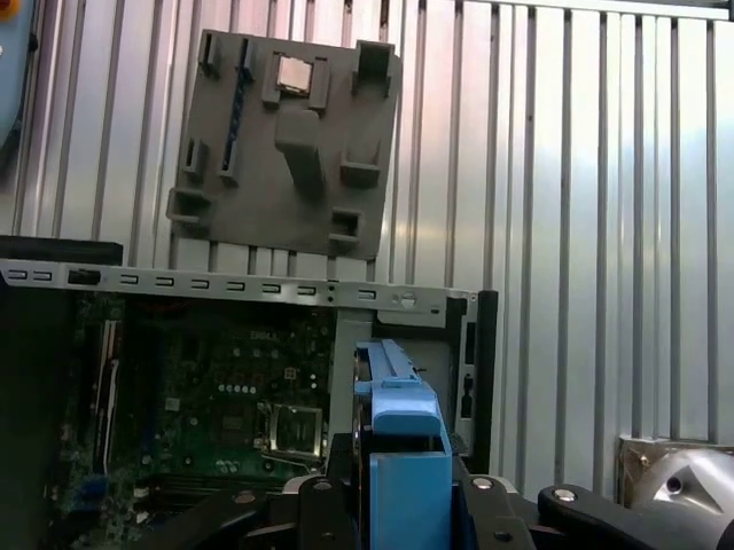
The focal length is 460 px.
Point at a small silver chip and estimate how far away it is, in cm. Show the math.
Position in the image: (294, 71)
Edges: (277, 73), (310, 78)
Span in the image = sqrt((310 - 277)**2 + (78 - 73)**2) = 33 px
Actual span ~ 3.3 cm
Distance = focal length * actual span / span in the image = 460 * 3.3 / 33 = 46.0 cm
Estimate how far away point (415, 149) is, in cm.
47.6
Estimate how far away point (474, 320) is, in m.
0.29
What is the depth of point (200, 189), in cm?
44.8
